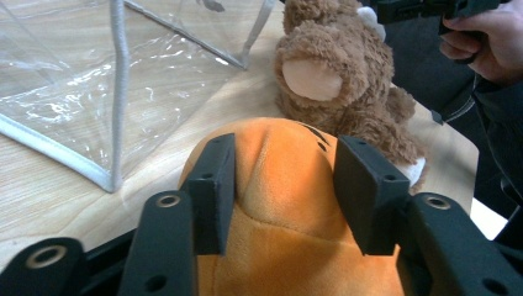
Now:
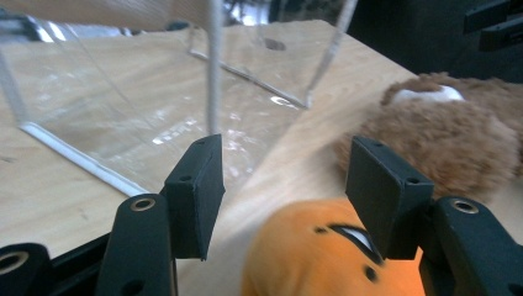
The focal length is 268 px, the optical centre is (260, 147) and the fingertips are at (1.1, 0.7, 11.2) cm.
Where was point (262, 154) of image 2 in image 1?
[192, 109]
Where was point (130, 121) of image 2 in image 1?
[34, 59]
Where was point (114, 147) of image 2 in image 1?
[6, 87]
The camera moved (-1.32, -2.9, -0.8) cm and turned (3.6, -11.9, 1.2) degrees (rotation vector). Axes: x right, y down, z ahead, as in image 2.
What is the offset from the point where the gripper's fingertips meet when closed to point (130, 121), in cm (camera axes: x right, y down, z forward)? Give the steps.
Match in image 1: (34, 59)
Lens distortion: small
Corrected for the turn = (34, 59) rotated by (-3.6, 11.9, -1.2) degrees = (117, 91)
Parallax in y = 91 - 121 = -30 px
Pixels from centre = 91 - 147 = -56 px
Depth = (focal length × move down - pixels from centre × move ahead) / parallax = (268 × (-2.9) - (-56) × (-0.8)) / (-30) = (-777.2 - 44.8) / (-30) = -822 / (-30) = 27.4 cm
Right of the camera = (x - centre x) × depth / focal length = (130 - 260) × 27.4 / 268 = -13.3 cm
Down from the camera = (y - centre y) × depth / focal length = (121 - 147) × 27.4 / 268 = -2.7 cm
Offset = (right, down, depth) - fingertips = (-13.3, -2.7, 27.4) - (1.1, 0.7, 11.2) = (-14.4, -3.4, 16.2) cm
Between the fingers? no
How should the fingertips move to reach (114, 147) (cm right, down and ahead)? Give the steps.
Match in image 1: (6, 87)
Lens distortion: small
Corrected for the turn = (6, 87) rotated by (-3.6, 11.9, -1.2) degrees = (96, 116)
Parallax in y = 116 - 147 = -31 px
Pixels from centre = 116 - 147 = -31 px
Depth = (focal length × move down - pixels from centre × move ahead) / parallax = (268 × (-2.9) - (-31) × (-0.8)) / (-31) = (-777.2 - 24.8) / (-31) = -802 / (-31) = 25.9 cm
Right of the camera = (x - centre x) × depth / focal length = (114 - 260) × 25.9 / 268 = -14.1 cm
Down from the camera = (y - centre y) × depth / focal length = (147 - 147) × 25.9 / 268 = 0.0 cm
Offset = (right, down, depth) - fingertips = (-14.1, 0.0, 25.9) - (1.1, 0.7, 11.2) = (-15.2, -0.7, 14.7) cm
Between the fingers? no
